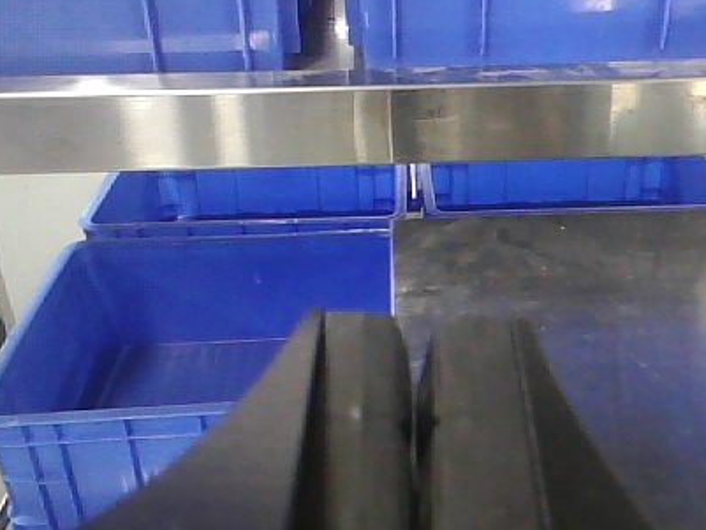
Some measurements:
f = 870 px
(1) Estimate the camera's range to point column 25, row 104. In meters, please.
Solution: I'd say 0.596 meters.
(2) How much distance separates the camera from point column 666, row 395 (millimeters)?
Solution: I'd say 465 millimeters.
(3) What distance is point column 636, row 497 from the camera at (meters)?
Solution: Roughly 0.409 meters from the viewpoint.
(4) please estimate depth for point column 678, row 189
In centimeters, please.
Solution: Depth: 116.5 centimeters.
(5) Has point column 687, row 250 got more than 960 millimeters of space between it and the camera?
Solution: no
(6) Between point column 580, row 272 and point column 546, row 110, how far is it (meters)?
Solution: Roughly 0.114 meters.
